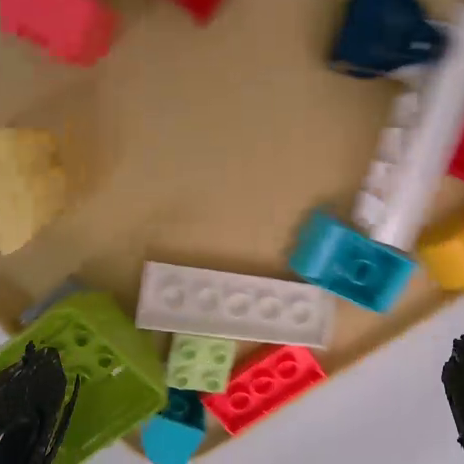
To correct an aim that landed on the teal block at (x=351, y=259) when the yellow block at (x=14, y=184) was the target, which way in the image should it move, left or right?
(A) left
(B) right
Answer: (A) left
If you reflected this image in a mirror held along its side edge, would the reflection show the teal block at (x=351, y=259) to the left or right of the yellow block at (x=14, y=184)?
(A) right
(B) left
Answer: (B) left
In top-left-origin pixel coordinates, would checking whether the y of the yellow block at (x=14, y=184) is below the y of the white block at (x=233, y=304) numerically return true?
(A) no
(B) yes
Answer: (B) yes
